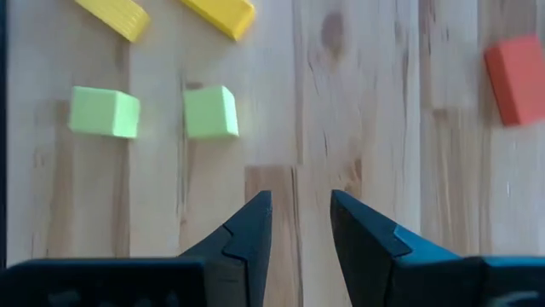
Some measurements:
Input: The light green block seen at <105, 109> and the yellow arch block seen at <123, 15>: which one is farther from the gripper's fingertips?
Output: The yellow arch block
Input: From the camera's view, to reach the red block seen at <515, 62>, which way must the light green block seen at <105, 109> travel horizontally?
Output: Right
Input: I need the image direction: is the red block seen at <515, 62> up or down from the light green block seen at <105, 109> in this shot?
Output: Up
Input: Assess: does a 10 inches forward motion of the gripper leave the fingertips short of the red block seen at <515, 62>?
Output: Nope
